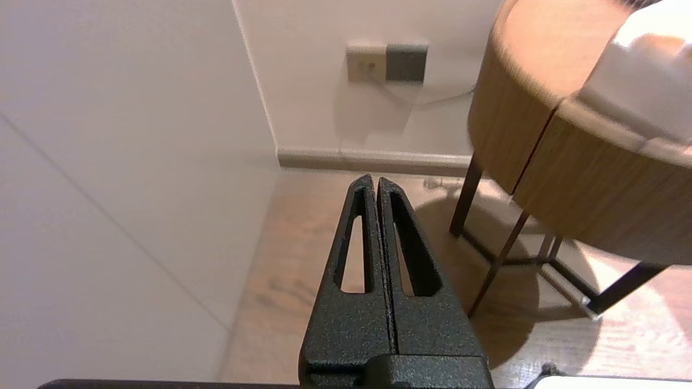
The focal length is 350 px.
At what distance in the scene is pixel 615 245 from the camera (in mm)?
377
